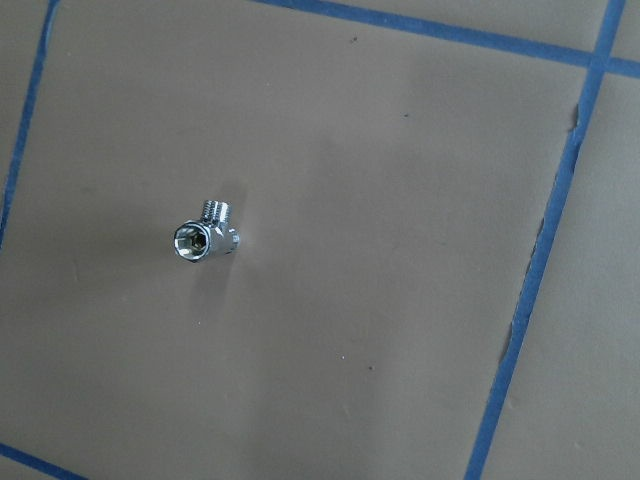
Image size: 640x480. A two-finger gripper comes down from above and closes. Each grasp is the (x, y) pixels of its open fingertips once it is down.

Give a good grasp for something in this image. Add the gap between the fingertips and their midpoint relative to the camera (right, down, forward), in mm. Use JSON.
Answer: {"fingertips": [[171, 231], [253, 236]], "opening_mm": 59, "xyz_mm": [-74, -3, 313]}

